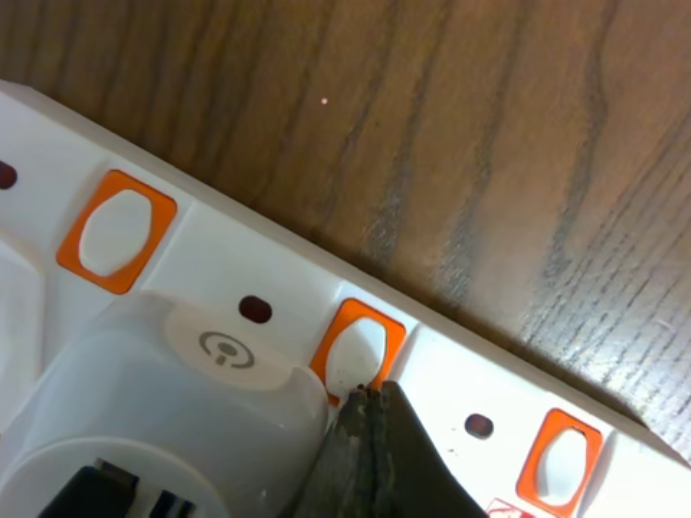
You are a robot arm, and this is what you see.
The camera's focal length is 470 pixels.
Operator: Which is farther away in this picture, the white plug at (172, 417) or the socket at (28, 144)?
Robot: the socket
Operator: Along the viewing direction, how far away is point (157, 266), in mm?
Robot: about 95 millimetres
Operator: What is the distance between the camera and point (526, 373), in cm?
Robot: about 11.4 centimetres
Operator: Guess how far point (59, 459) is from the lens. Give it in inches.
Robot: about 2.6 inches
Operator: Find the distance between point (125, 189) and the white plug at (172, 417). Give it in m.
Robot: about 0.051 metres
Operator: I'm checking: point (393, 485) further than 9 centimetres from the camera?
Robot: no
